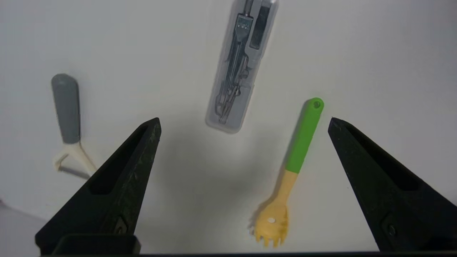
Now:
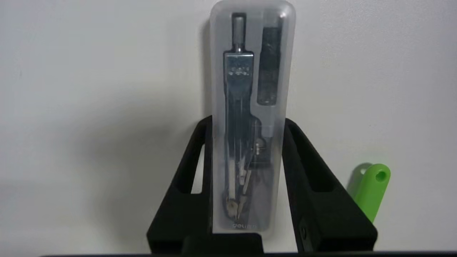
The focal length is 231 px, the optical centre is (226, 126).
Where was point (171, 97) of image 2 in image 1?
[206, 43]
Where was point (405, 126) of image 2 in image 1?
[343, 79]
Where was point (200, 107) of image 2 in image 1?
[220, 50]
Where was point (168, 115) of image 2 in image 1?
[203, 53]
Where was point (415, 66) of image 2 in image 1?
[348, 39]
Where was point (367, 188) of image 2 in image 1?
[310, 112]
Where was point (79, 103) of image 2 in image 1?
[159, 41]
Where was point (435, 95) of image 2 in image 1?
[363, 61]
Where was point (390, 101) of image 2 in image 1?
[333, 60]
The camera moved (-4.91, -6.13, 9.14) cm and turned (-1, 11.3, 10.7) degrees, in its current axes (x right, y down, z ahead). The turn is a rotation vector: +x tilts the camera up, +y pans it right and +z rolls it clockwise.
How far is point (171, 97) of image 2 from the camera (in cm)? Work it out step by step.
Same point in image 1: (206, 43)
Lens distortion: small
Without the rotation = (206, 43) rotated by (1, -11.3, -10.7) degrees = (142, 44)
Shift in y = 44 − 97 = -53 px
Pixels from centre = 44 − 126 = -82 px
Depth = (focal length × move down − pixels from centre × move ahead) ÷ shift = (231 × (-6.13) − (-82) × 9.14) ÷ (-53) = (-1416.03 − (-749.48)) ÷ (-53) = -666.55 ÷ (-53) = 12.6 cm
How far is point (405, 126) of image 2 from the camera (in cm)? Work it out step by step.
Same point in image 1: (343, 79)
Lens distortion: small
Without the rotation = (343, 79) rotated by (1, -11.3, -10.7) degrees = (281, 63)
Shift in x = 281 − 405 = -124 px
Pixels from centre = 281 − 226 = 55 px
Depth = (focal length × move right − pixels from centre × move ahead) ÷ shift = (231 × (-4.91) − 55 × 9.14) ÷ (-124) = (-1134.21 − 502.7) ÷ (-124) = -1636.91 ÷ (-124) = 13.2 cm
